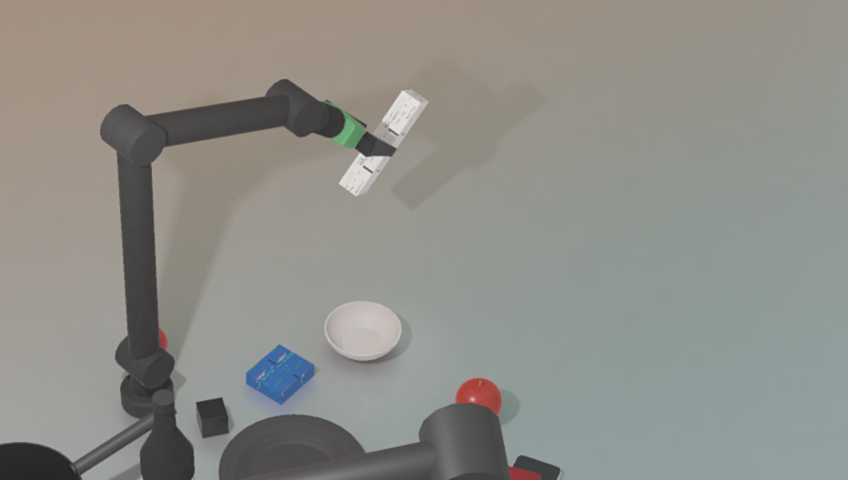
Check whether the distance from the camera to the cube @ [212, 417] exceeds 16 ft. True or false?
False.

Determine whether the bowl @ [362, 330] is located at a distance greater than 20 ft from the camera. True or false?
False.

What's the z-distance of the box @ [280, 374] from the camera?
I'd estimate 10.6 ft.

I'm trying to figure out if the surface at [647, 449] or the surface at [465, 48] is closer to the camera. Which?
Pretty sure it's the surface at [647, 449].

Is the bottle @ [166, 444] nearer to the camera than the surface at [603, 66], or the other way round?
The bottle @ [166, 444], I think.

